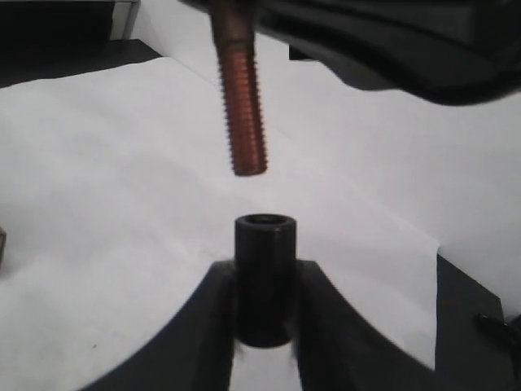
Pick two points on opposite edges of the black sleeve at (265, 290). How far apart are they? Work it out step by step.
Real size ≈ 3.7 cm
Opposite edges: (265, 213), (266, 348)
Size in pixels = √((266 − 265)² + (348 − 213)²) = 135 px
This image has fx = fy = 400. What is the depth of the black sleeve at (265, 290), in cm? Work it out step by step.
Depth = focal length × real size ÷ size in pixels = 400 × 3.7 ÷ 135 = 11.0 cm
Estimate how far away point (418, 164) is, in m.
0.645
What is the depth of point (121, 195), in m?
0.439
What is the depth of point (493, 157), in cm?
60.1
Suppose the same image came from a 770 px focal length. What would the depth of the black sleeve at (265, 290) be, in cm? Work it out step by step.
Depth = focal length × real size ÷ size in pixels = 770 × 3.7 ÷ 135 = 21.1 cm
